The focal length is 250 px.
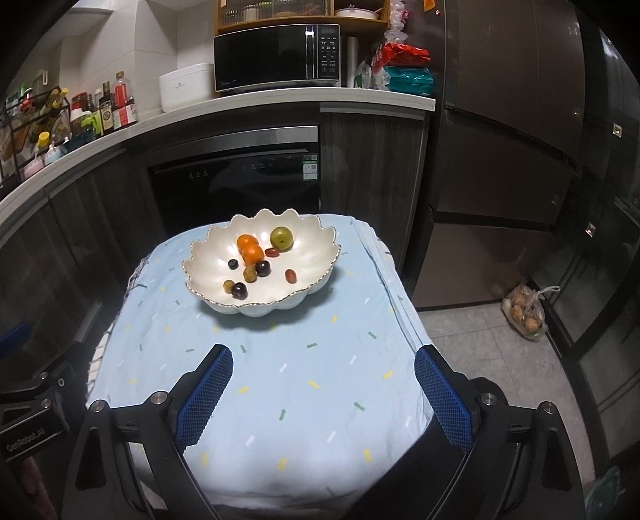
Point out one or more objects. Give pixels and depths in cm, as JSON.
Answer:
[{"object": "light blue cloth", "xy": [304, 372], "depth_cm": 31.4}, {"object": "white scalloped bowl", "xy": [208, 256], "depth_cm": 45.9}, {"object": "green round fruit", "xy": [281, 237], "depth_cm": 48.7}]

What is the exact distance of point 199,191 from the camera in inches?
28.00

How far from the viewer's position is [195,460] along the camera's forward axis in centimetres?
20.5

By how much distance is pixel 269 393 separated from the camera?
28.9cm

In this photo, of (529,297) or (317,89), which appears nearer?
(317,89)

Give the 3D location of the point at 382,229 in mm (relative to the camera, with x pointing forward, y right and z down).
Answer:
(857, 212, -166)

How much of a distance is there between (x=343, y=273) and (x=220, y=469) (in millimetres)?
381

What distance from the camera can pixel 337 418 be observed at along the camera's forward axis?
0.859 ft

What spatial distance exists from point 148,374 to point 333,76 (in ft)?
3.162

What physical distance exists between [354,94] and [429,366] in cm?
67.8

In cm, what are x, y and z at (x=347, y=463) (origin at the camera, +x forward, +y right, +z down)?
(21.8, 2.7, 21.1)

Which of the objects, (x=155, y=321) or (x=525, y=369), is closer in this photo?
(x=155, y=321)

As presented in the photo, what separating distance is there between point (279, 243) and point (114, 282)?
0.551 m

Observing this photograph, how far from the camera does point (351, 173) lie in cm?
71.4

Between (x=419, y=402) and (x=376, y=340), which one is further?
(x=376, y=340)

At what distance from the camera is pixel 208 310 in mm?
398

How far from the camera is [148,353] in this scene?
0.317 meters

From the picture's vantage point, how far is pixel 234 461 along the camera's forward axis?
21.3 cm
